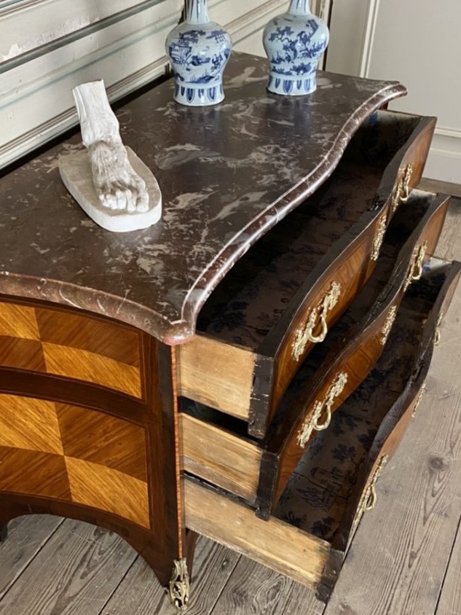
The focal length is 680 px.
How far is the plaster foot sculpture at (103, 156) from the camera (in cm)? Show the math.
Edge pixels: (75, 87), (150, 227)
Real size ≈ 22.1 cm
Size in the image = √((150 - 75)² + (227 - 87)²) = 159 px
Depth = focal length × real size / size in the image = 680 × 22.1 / 159 = 94.5 cm
